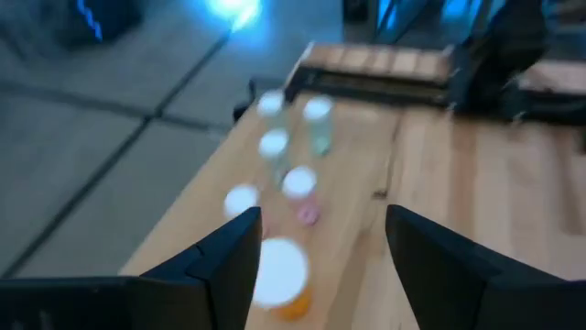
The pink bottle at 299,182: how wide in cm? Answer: 2.3
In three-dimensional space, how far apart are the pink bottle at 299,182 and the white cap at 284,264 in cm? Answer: 7.2
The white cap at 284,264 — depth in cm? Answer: 20.3
